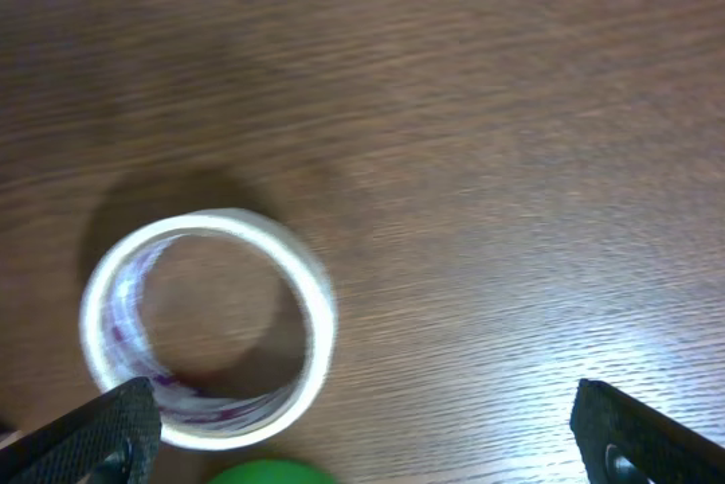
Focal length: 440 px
Query: Before approaching the pale tape roll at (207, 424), how far must I move horizontally and vertically to be lined up? (Unit: cm) Just the number. Positive means right and up.
Result: (-6.6, -7.0)
Query: What is the projected distance from the fingertips to the pale tape roll along the approach direction? (Unit: cm) Just the number.
Result: 5.7
